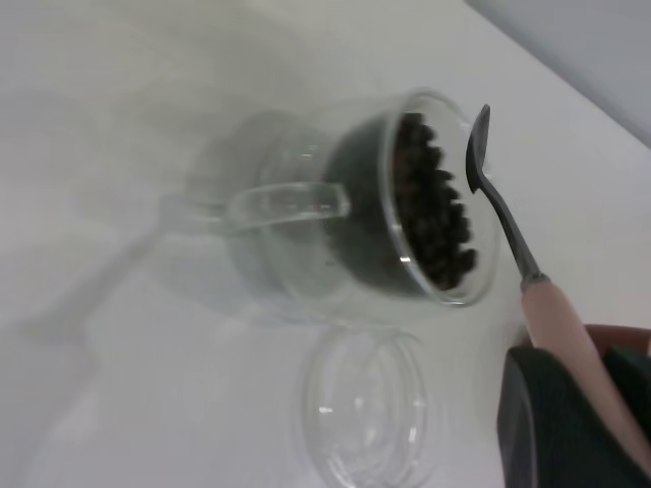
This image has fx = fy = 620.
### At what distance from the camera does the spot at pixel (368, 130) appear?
In camera coordinates, the spot at pixel (368, 130) has a depth of 0.237 metres.

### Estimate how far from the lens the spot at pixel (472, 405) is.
Seen from the camera, the spot at pixel (472, 405) lies at a depth of 0.405 metres.

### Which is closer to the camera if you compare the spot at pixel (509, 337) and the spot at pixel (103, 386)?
For the spot at pixel (509, 337) versus the spot at pixel (103, 386), closer to the camera is the spot at pixel (103, 386).

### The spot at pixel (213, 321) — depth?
Relative to the camera, the spot at pixel (213, 321) sits at a depth of 0.254 metres.

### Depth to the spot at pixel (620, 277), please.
From the look of it, the spot at pixel (620, 277) is 0.675 metres from the camera.

